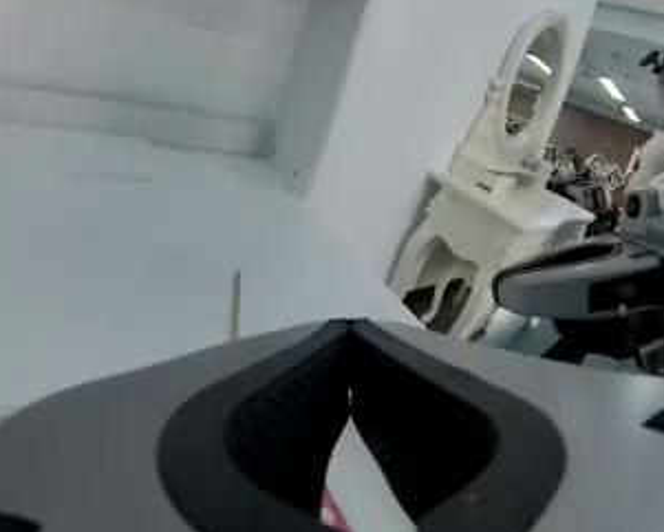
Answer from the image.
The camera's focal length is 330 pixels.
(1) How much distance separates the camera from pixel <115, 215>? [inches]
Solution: about 17 in
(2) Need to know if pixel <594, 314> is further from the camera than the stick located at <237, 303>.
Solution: no
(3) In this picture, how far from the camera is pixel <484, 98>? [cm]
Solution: about 115 cm
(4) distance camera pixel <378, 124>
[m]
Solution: about 0.96 m
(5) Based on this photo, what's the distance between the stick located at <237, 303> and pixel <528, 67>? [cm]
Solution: about 167 cm
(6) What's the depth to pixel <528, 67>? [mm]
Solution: about 1257 mm
